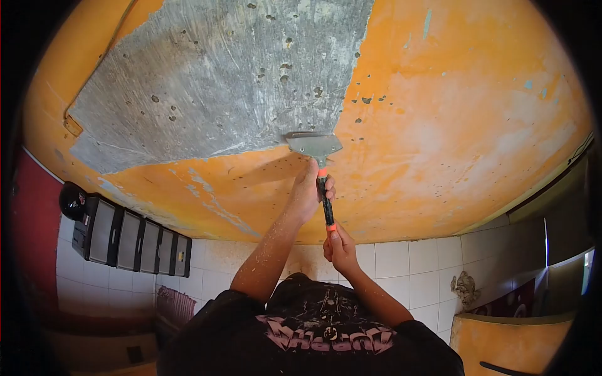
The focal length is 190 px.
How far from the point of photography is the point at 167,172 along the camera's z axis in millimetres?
494

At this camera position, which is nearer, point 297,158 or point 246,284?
point 246,284

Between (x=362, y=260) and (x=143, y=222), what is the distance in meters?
1.713

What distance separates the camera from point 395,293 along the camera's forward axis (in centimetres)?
125.7

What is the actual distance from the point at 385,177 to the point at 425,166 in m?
0.123

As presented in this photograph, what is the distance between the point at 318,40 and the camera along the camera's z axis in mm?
183

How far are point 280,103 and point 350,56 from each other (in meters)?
0.137

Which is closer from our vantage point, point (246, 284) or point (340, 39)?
point (340, 39)

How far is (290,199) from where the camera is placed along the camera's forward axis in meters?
0.377

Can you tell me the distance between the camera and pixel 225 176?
1.740 feet

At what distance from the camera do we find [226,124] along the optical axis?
0.331m

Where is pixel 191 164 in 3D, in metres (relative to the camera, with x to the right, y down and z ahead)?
(-0.312, -0.085, 0.457)

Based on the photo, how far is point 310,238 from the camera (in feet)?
4.743

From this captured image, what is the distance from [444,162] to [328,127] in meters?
0.349

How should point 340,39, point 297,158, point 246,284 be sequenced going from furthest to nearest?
point 297,158
point 246,284
point 340,39

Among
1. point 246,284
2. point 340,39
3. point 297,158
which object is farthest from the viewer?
point 297,158

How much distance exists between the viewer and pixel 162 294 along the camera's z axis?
1412 millimetres

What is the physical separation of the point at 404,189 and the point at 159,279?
2356 mm

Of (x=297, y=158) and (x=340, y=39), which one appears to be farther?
(x=297, y=158)

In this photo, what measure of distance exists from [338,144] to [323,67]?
165 millimetres

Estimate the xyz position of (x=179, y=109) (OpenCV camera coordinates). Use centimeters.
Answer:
(-23.6, -16.0, 27.8)

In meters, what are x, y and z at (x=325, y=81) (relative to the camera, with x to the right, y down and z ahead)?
(0.030, -0.167, 0.247)

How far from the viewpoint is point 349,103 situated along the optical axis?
0.285m
